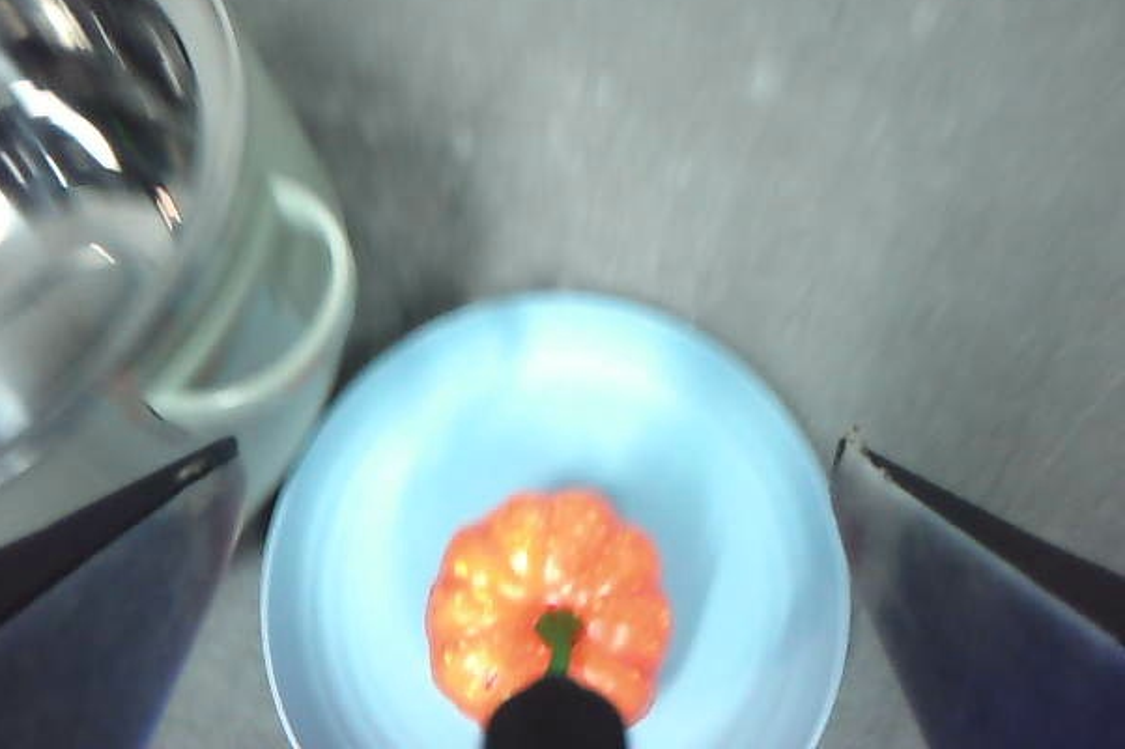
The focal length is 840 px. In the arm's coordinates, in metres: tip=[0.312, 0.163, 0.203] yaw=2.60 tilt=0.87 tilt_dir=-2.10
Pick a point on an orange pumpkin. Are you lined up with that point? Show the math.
Orange pumpkin: pixel (550, 607)
Spot straight below the gripper: (545, 598)
Error right in the picture ~ 0.002 m
Error up in the picture ~ -0.003 m
Picture right, in the arm's axes = (cos(yaw), sin(yaw)) = (cos(2.60), sin(2.60)) = (-0.857, 0.516)
Picture up, in the arm's axes = (-sin(yaw), cos(yaw)) = (-0.516, -0.857)
Move = error right * picture right + error up * picture up = 0.002 * (-0.857, 0.516) + (-0.003) * (-0.516, -0.857) = (0.000, 0.004) m
Goal = tip + move = (0.312, 0.163) + (0.000, 0.004) = (0.312, 0.167) m
Distance to move = sqrt(0.000**2 + 0.004**2) = 0.004 m
Lined up (within 0.02 m)? 0.004 < 0.02, so yes
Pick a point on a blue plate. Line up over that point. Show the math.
Blue plate: pixel (380, 565)
Spot straight below the gripper: (545, 598)
Error right in the picture ~ -0.061 m
Error up in the picture ~ 0.020 m
Picture right, in the arm's axes = (cos(yaw), sin(yaw)) = (cos(2.60), sin(2.60)) = (-0.857, 0.516)
Picture up, in the arm's axes = (-sin(yaw), cos(yaw)) = (-0.516, -0.857)
Move = error right * picture right + error up * picture up = -0.061 * (-0.857, 0.516) + 0.020 * (-0.516, -0.857) = (0.042, -0.049) m
Goal = tip + move = (0.312, 0.163) + (0.042, -0.049) = (0.354, 0.114) m
Distance to move = sqrt(0.042**2 + (-0.049)**2) = 0.065 m
Lined up to begin with (within 0.02 m)? 0.065 >= 0.02, so no
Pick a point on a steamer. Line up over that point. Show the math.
Steamer: pixel (247, 320)
Spot straight below the gripper: (545, 598)
Error right in the picture ~ -0.083 m
Error up in the picture ~ 0.067 m
Picture right, in the arm's axes = (cos(yaw), sin(yaw)) = (cos(2.60), sin(2.60)) = (-0.857, 0.516)
Picture up, in the arm's axes = (-sin(yaw), cos(yaw)) = (-0.516, -0.857)
Move = error right * picture right + error up * picture up = -0.083 * (-0.857, 0.516) + 0.067 * (-0.516, -0.857) = (0.037, -0.100) m
Goal = tip + move = (0.312, 0.163) + (0.037, -0.100) = (0.349, 0.063) m
Distance to move = sqrt(0.037**2 + (-0.100)**2) = 0.107 m
Lined up to begin with (within 0.02 m)? 0.107 >= 0.02, so no
